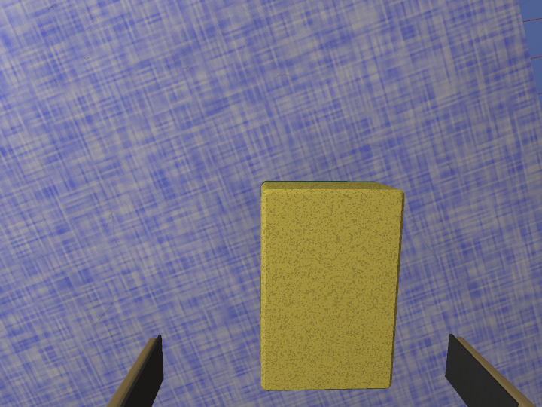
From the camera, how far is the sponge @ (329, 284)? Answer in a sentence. The depth is 6.7 inches.
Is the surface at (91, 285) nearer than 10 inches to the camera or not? yes
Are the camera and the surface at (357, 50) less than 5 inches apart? no
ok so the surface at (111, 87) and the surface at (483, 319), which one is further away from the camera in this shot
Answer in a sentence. The surface at (483, 319) is the farther one.
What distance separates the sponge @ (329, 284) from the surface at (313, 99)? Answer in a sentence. They're about 3.9 inches apart.
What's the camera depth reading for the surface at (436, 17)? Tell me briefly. Roughly 7.5 inches from the viewpoint.
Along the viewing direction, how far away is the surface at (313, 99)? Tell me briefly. Looks like 7.7 inches.
